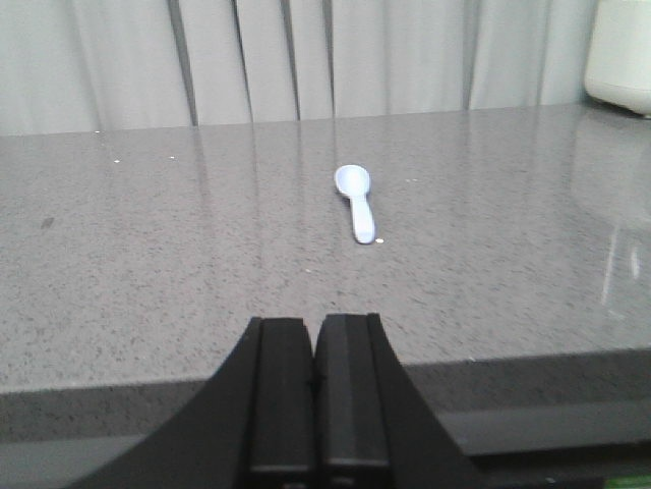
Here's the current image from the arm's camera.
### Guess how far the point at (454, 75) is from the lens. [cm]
Approximately 85.1 cm

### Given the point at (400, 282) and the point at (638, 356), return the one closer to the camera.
The point at (638, 356)

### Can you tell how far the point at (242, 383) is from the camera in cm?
Approximately 8.7 cm

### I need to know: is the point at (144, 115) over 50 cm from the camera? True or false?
True

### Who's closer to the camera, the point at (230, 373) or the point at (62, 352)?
The point at (230, 373)

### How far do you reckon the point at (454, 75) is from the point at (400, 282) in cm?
Approximately 59.3 cm

